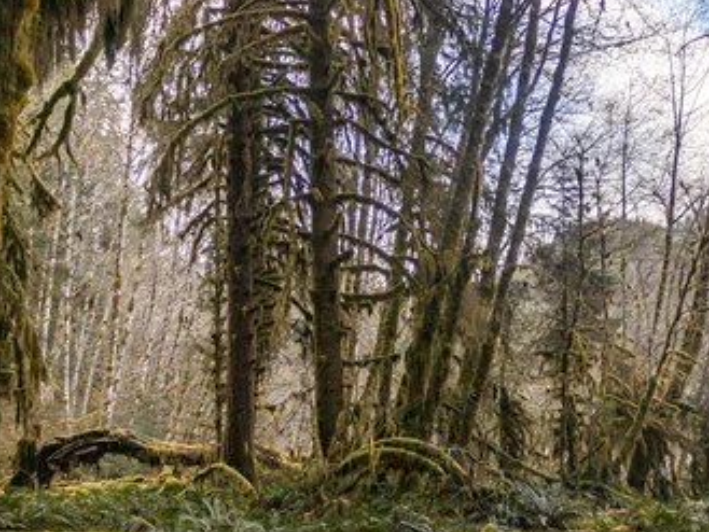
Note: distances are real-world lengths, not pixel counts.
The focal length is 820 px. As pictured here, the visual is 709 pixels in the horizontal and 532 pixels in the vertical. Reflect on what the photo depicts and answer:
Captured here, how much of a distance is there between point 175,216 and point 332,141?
5.01 m

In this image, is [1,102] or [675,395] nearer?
[1,102]

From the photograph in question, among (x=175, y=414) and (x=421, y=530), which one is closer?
(x=421, y=530)

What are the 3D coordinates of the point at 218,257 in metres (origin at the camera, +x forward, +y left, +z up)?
(10.28, 1.62, 0.09)

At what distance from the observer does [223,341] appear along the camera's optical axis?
11.5m

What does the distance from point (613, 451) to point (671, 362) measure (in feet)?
4.04

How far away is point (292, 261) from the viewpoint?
29.4ft

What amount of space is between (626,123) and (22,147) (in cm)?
1599

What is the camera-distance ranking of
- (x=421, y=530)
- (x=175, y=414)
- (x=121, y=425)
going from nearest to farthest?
(x=421, y=530)
(x=175, y=414)
(x=121, y=425)

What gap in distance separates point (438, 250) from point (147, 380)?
18087mm

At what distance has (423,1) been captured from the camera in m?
8.81

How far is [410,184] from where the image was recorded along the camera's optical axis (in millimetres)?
8497

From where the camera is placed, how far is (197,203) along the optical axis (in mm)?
11551

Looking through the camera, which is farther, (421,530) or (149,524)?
(149,524)

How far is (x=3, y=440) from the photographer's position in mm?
10416

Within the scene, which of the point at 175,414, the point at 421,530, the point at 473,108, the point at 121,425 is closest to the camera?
the point at 421,530

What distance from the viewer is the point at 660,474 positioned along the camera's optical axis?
31.4 ft

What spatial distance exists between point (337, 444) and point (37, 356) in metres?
2.65

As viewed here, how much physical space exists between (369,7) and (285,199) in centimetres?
202

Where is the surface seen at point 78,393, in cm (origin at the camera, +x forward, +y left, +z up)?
(2381, 760, -358)

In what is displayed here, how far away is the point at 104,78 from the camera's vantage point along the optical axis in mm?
19294

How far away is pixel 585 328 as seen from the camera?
10.3m

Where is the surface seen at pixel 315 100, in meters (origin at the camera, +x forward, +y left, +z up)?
(8.83, 0.38, 1.73)
